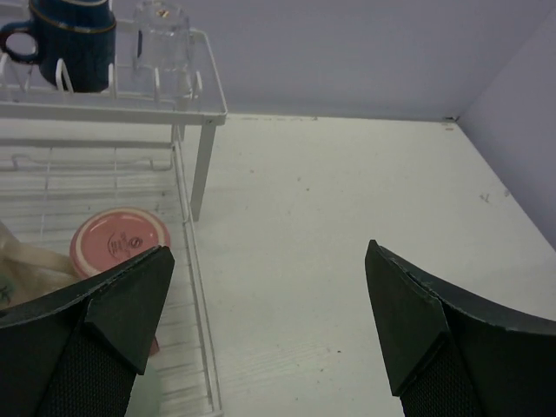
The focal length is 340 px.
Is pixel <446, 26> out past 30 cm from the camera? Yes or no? Yes.
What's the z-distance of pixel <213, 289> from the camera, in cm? Roughly 47.4 cm.
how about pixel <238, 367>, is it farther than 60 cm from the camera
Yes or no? No.
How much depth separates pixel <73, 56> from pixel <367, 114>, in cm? Pixel <367, 114> sits 58.3 cm further back.
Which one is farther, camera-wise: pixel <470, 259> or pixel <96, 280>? The more distant is pixel <470, 259>.
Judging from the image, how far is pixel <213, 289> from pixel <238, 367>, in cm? That's roughly 10.9 cm.
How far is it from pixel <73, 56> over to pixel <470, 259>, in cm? approx 68.0 cm
